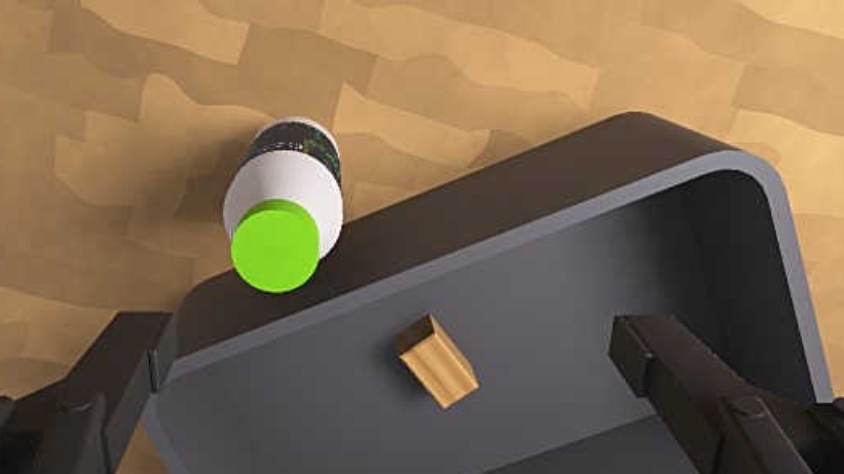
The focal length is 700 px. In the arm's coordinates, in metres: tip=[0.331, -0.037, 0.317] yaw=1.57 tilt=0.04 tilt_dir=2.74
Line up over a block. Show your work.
Block: at (435, 361)
Spot straight below the gripper: (354, 121)
Offset right in the picture ≈ 0.042 m
Offset up in the picture ≈ -0.121 m
Picture right, in the arm's axes = (cos(yaw), sin(yaw)) = (cos(1.57), sin(1.57)) = (0.001, 1.000)
Picture up, in the arm's axes = (-sin(yaw), cos(yaw)) = (-1.000, 0.001)
Move = offset right × picture right + offset up × picture up = 0.042 × (0.001, 1.000) + (-0.121) × (-1.000, 0.001) = (0.121, 0.042) m
New position = tip + move = (0.331, -0.037) + (0.121, 0.042) = (0.452, 0.005) m
Length of the move = √(0.121² + 0.042²) = 0.128 m
Lined up before moving (within 0.02 m)? 0.128 ≥ 0.02, so no
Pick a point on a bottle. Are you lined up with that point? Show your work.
Bottle: at (285, 204)
Spot straight below the gripper: (354, 121)
Offset right in the picture ≈ -0.027 m
Offset up in the picture ≈ -0.006 m
Picture right, in the arm's axes = (cos(yaw), sin(yaw)) = (cos(1.57), sin(1.57)) = (0.001, 1.000)
Picture up, in the arm's axes = (-sin(yaw), cos(yaw)) = (-1.000, 0.001)
Move = offset right × picture right + offset up × picture up = -0.027 × (0.001, 1.000) + (-0.006) × (-1.000, 0.001) = (0.006, -0.027) m
New position = tip + move = (0.331, -0.037) + (0.006, -0.027) = (0.337, -0.064) m
Length of the move = √(0.006² + (-0.027)²) = 0.028 m
Lined up (within 0.02 m)? 0.028 ≥ 0.02, so no
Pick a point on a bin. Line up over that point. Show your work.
Bin: at (534, 343)
Spot straight below the gripper: (354, 121)
Offset right in the picture ≈ 0.101 m
Offset up in the picture ≈ -0.125 m
Picture right, in the arm's axes = (cos(yaw), sin(yaw)) = (cos(1.57), sin(1.57)) = (0.001, 1.000)
Picture up, in the arm's axes = (-sin(yaw), cos(yaw)) = (-1.000, 0.001)
Move = offset right × picture right + offset up × picture up = 0.101 × (0.001, 1.000) + (-0.125) × (-1.000, 0.001) = (0.125, 0.101) m
New position = tip + move = (0.331, -0.037) + (0.125, 0.101) = (0.456, 0.064) m
Length of the move = √(0.125² + 0.101²) = 0.161 m
Lined up before moving (within 0.02 m)? 0.161 ≥ 0.02, so no
